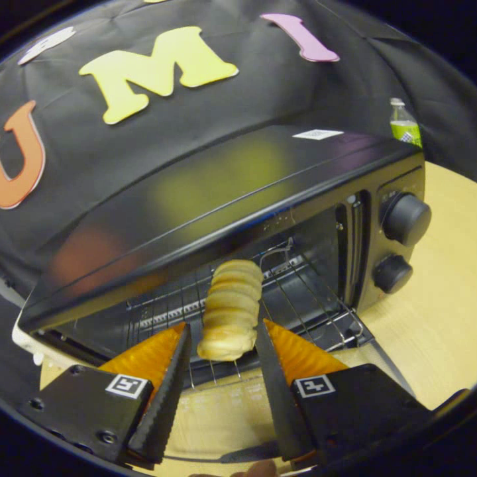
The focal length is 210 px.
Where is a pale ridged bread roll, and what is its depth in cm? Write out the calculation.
Position in the image: (231, 315)
Edges: (204, 306), (258, 314)
Apparent span = sqrt((258 - 204)**2 + (314 - 306)**2) = 55 px
Actual span ~ 4.2 cm
Distance from the camera = focal length * actual span / apparent span = 210 * 4.2 / 55 = 16.0 cm
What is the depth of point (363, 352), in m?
0.145
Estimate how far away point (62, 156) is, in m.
0.358
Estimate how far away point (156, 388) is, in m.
0.065
